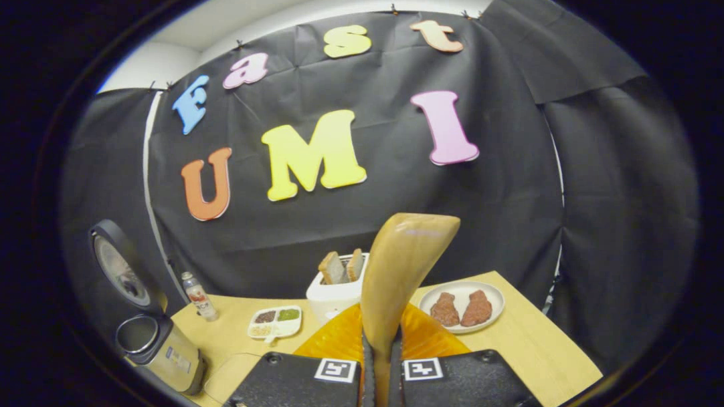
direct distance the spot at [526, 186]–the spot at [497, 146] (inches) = 8
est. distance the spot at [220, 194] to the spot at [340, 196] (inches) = 19
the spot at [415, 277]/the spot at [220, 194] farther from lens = spot at [220, 194]
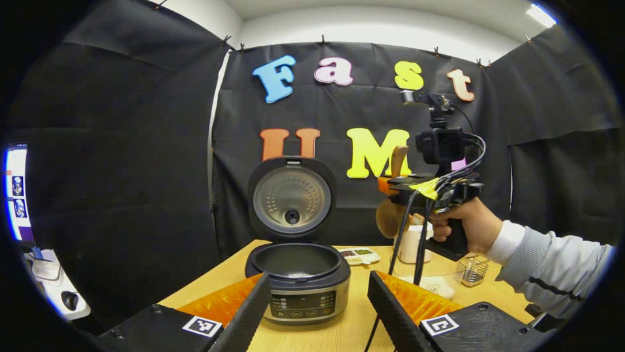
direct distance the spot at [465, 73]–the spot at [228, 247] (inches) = 72
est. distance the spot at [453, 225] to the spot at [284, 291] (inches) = 11
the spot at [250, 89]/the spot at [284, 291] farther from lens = spot at [250, 89]
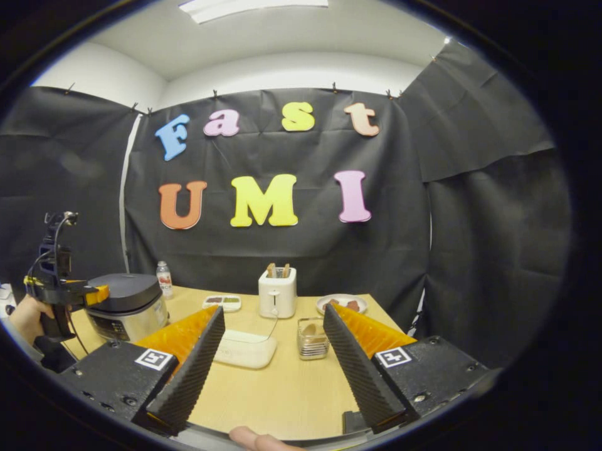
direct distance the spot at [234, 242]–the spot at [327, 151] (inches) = 30
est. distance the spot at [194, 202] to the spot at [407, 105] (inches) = 62
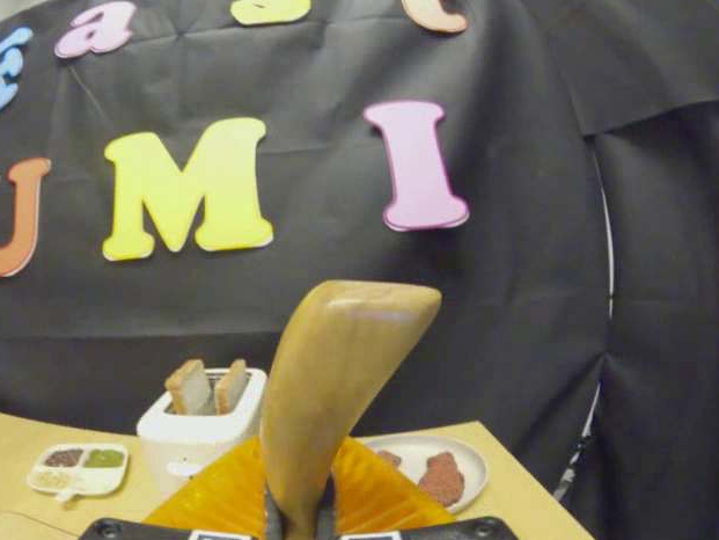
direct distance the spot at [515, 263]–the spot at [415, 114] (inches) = 16
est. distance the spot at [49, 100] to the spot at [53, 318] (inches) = 23
